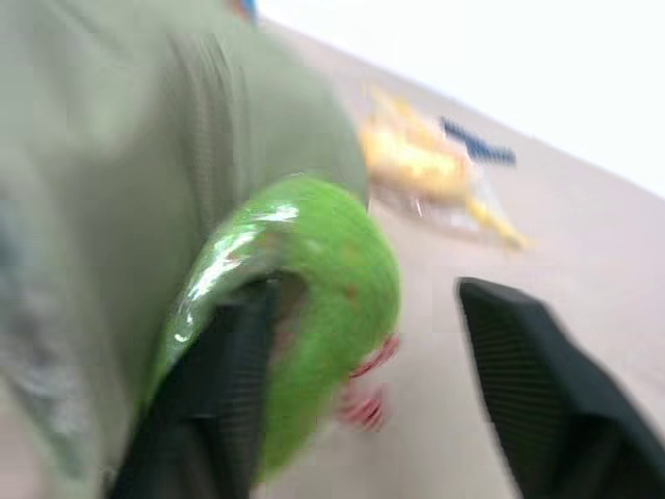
[request] Judge whether the spot at column 450, row 231 lies more than 68 cm away from the camera. Yes or no?
[reply] no
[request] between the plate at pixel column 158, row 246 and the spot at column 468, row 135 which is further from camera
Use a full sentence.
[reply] The camera can't see the plate from here.
[request] I'd like the distance from the camera to the spot at column 313, row 185. Use a full sentence.
[reply] The picture puts the spot at column 313, row 185 at a depth of 10.5 cm.
[request] Where in the image do you see the green plush keychain, and how far from the camera (in centimetres)?
[reply] column 311, row 313, 9.6 cm
